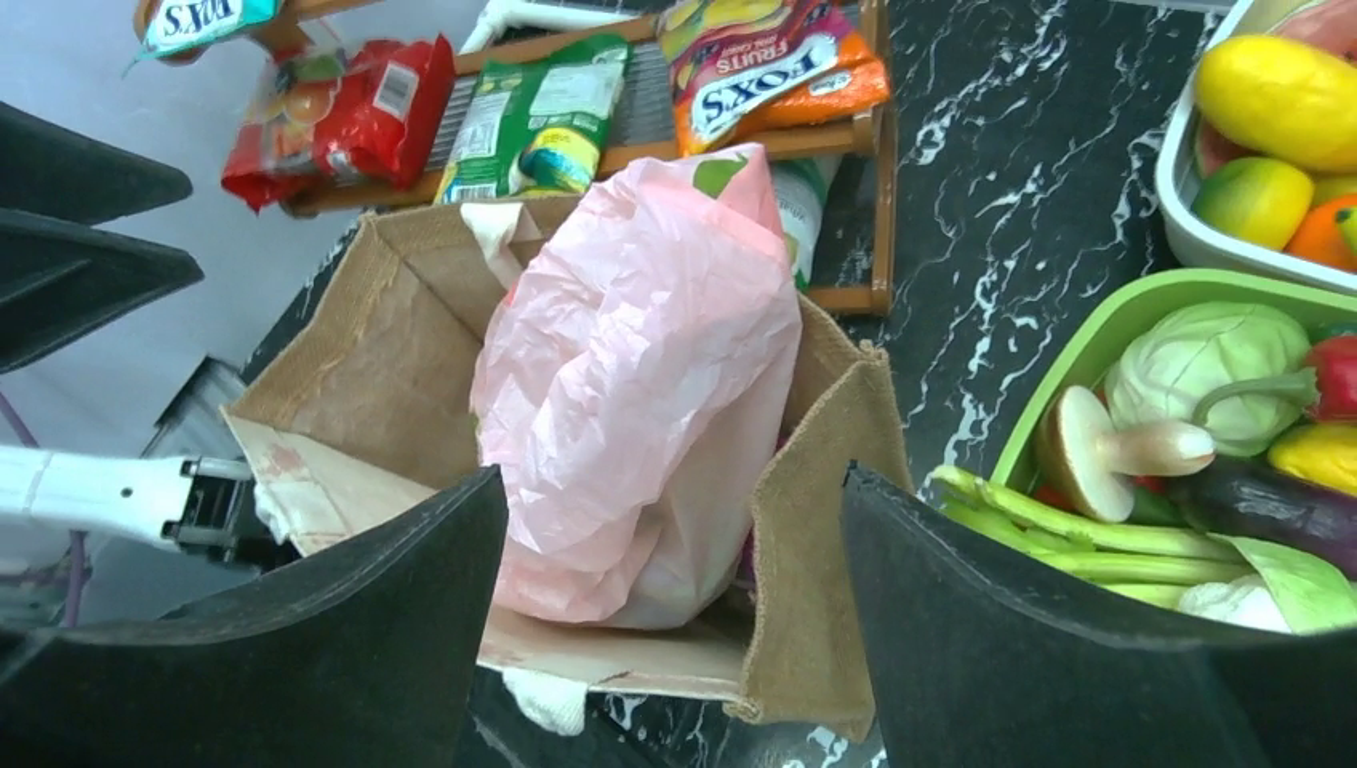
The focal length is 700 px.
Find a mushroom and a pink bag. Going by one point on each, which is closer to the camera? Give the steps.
Mushroom: at (1090, 456), depth ≈ 37.7 cm
Pink bag: at (642, 336), depth ≈ 22.5 cm
Comparison: 22.5 < 37.7
Answer: pink bag
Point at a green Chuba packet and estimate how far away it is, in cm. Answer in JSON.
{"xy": [530, 143], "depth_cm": 47.3}
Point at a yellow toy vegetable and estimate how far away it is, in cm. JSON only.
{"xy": [1312, 455], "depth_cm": 35.5}
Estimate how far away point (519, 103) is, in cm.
49.7
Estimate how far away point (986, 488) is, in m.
0.37
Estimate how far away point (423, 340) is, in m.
0.44
